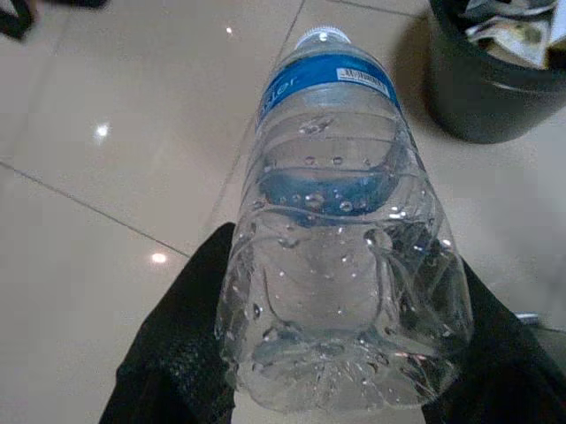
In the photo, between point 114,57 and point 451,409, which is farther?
point 114,57

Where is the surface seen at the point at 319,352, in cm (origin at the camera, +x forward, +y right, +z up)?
(6.6, 0.6, -2.6)

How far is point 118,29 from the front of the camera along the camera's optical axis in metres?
0.83

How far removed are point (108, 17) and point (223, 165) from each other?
0.50m

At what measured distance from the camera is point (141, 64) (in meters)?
0.81

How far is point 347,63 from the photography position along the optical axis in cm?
12.6

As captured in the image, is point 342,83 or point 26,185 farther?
point 26,185

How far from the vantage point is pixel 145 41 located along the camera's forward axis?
815 mm

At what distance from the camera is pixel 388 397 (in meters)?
0.07

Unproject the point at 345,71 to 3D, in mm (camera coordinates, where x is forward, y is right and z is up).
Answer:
(123, 21, 48)

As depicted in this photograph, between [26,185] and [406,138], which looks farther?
[26,185]

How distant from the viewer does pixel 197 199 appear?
2.316 ft

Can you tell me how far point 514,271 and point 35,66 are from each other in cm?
111.4

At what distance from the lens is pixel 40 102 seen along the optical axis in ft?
2.82

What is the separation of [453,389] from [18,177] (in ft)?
3.38

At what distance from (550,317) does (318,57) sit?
23.36 inches

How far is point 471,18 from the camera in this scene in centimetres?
50.8
